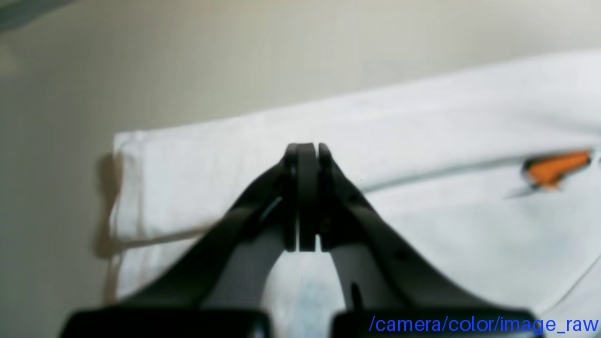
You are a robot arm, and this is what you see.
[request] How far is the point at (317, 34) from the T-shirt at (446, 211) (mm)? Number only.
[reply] 195
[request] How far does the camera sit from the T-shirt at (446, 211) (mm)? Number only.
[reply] 145
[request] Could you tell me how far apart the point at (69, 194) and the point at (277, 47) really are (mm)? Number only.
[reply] 192
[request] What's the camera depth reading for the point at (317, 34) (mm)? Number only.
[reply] 243
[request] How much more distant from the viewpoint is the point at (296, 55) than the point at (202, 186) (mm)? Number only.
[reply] 66
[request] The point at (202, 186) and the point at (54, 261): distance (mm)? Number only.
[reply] 88
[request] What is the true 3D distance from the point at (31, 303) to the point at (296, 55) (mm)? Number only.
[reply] 238
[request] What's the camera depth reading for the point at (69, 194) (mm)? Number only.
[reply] 161
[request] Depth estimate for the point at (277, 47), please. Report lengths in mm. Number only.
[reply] 231
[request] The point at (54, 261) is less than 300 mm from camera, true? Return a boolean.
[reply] true
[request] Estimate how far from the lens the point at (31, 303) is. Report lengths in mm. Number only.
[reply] 129
